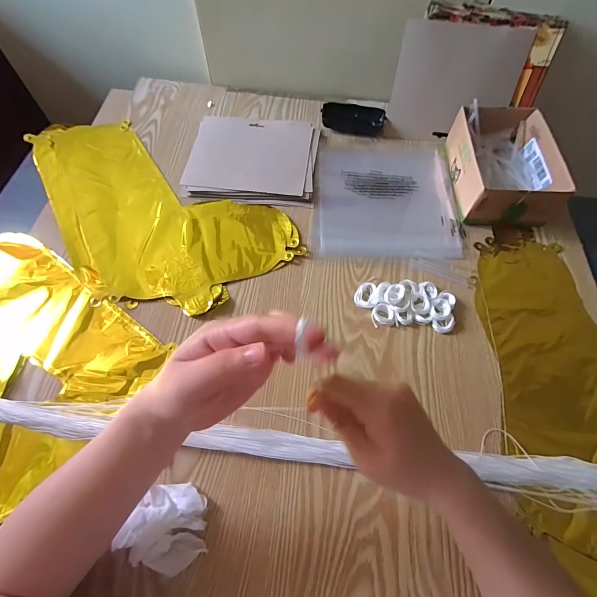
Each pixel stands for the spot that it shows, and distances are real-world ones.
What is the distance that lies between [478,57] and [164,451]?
0.696 metres

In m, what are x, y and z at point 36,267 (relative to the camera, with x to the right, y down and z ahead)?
(-0.358, -0.042, 0.471)

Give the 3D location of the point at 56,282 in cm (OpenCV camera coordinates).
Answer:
(-32.5, -2.2, 46.4)

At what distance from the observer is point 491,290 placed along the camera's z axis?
1.537 ft

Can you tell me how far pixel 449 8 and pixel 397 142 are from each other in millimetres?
194

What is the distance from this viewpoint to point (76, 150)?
57.7cm

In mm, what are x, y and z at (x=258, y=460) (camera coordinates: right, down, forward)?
(-42, 170, 364)

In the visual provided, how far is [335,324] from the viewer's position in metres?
0.444

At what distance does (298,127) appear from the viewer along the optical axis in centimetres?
60.8

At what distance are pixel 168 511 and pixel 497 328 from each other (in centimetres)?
42.6

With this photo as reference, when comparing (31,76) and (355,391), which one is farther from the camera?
(31,76)

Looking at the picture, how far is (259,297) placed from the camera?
0.458 meters

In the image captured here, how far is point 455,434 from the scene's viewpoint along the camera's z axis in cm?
38.2

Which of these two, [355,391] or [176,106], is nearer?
[355,391]

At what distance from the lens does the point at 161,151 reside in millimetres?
594

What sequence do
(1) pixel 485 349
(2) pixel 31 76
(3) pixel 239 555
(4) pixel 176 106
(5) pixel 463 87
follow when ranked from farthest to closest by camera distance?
(2) pixel 31 76 → (4) pixel 176 106 → (5) pixel 463 87 → (1) pixel 485 349 → (3) pixel 239 555

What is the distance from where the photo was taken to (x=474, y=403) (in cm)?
39.7

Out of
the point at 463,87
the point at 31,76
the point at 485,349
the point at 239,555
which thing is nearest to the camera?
the point at 239,555

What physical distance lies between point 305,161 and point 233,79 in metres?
0.254

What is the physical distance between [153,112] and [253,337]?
0.624 m

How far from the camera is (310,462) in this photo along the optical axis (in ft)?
1.186

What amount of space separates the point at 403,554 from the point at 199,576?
19.2cm

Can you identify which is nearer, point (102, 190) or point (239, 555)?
point (239, 555)
